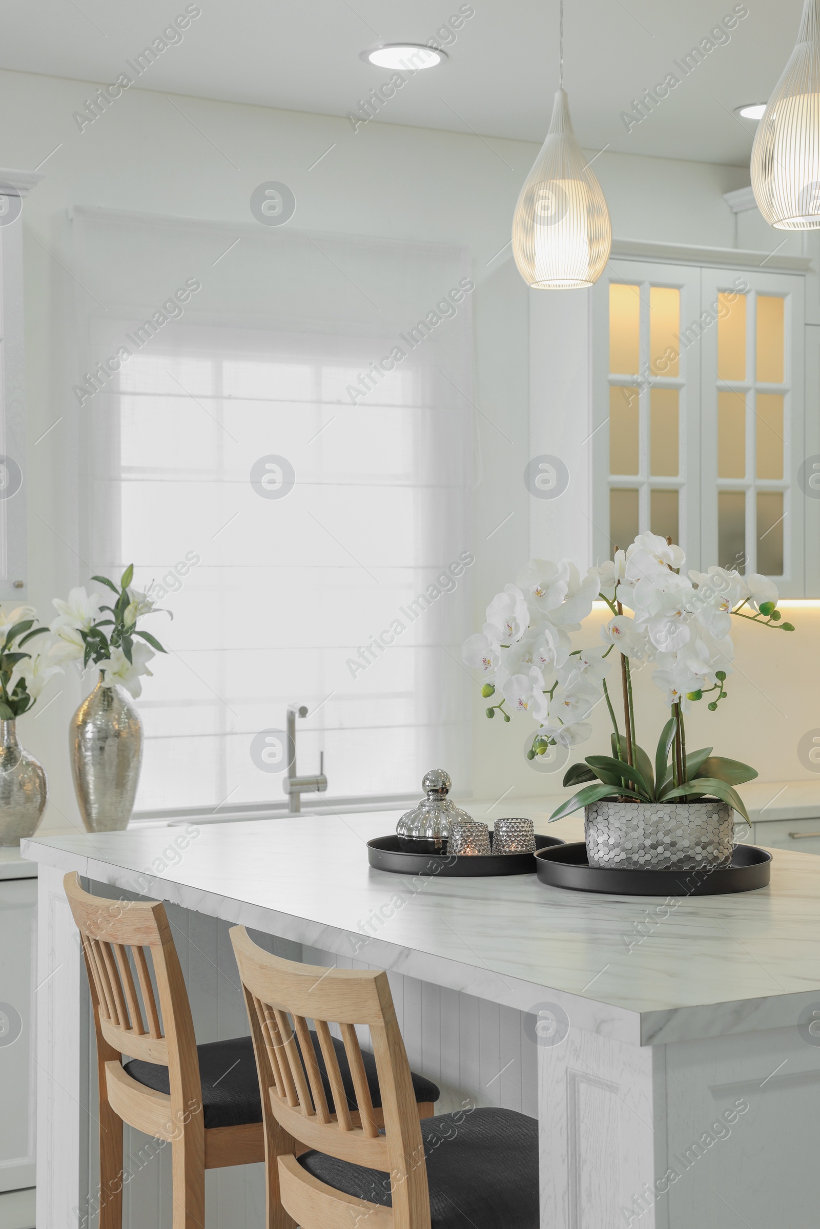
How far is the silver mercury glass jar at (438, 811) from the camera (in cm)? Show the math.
Edge pixels: (448, 774), (404, 852)
Real size ≈ 14.3 cm
Apparent size = √((448 - 404)² + (852 - 774)²) = 90 px
Focal length ≈ 1340 px
Distance = focal length × real size / apparent size = 1340 × 14.3 / 90 = 212.9 cm
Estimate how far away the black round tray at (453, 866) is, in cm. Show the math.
Edge pixels: (367, 843), (560, 844)
Real size ≈ 29.0 cm
Apparent size = √((560 - 367)² + (844 - 843)²) = 193 px
Distance = focal length × real size / apparent size = 1340 × 29.0 / 193 = 201.3 cm
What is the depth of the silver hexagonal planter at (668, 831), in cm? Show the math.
Edge pixels: (585, 835), (733, 835)
Real size ≈ 20.3 cm
Apparent size = 733 - 585 = 148 px
Distance = focal length × real size / apparent size = 1340 × 20.3 / 148 = 183.8 cm
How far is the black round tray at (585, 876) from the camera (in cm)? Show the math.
Edge pixels: (535, 867), (770, 870)
Real size ≈ 31.6 cm
Apparent size = √((770 - 535)² + (870 - 867)²) = 235 px
Distance = focal length × real size / apparent size = 1340 × 31.6 / 235 = 180.2 cm
